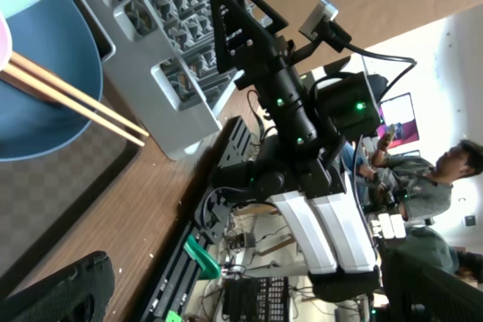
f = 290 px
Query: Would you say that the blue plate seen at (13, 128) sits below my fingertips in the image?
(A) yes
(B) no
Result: (B) no
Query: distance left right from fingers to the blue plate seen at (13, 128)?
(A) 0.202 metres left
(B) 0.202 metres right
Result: (A) 0.202 metres left
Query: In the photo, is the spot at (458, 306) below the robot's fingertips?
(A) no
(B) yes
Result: (B) yes
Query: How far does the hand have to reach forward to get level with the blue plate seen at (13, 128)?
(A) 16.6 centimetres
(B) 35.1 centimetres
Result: (A) 16.6 centimetres
